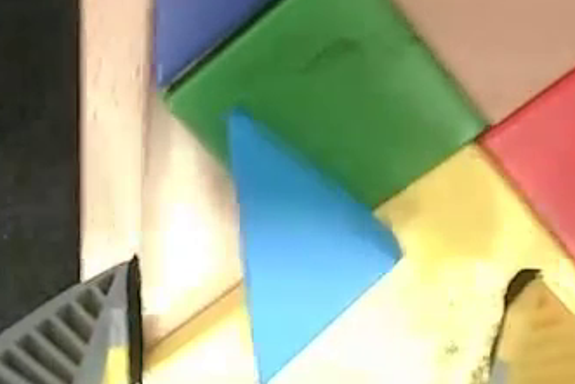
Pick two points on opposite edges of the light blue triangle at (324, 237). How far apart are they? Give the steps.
Physical size ≈ 2.3 cm
Edge pixels: (242, 247), (388, 230)
Size in the image = √((388 − 242)² + (247 − 230)²) = 147 px
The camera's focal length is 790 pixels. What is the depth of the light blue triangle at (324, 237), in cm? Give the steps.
Distance = focal length × physical size / size in the image = 790 × 2.3 / 147 = 12.4 cm
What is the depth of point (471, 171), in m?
0.12
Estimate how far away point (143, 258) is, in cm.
13.5
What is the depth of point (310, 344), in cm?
13.6
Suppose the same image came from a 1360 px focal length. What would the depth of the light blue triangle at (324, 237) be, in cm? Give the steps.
Distance = focal length × physical size / size in the image = 1360 × 2.3 / 147 = 21.3 cm
